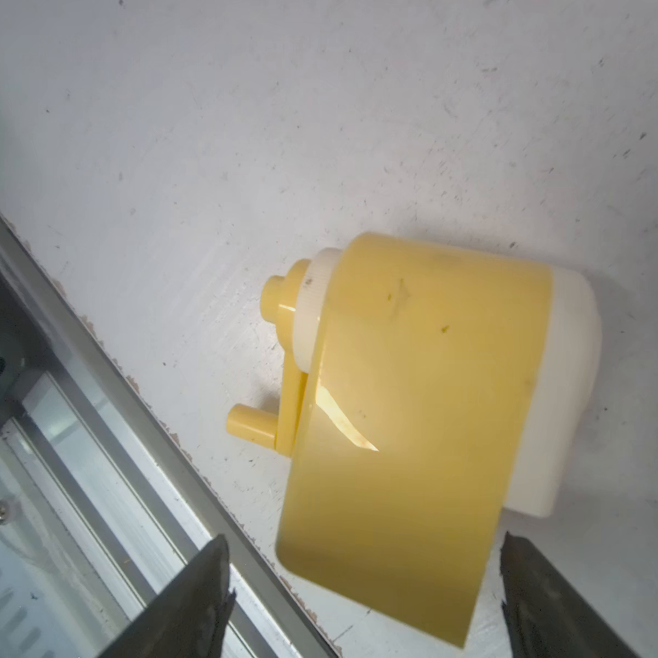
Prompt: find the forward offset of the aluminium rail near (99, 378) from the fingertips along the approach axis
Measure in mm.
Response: 70 mm forward.

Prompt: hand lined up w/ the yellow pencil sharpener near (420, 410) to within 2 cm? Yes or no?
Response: No

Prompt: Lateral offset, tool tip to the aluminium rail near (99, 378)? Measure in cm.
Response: 10.7 cm to the left, more or less.

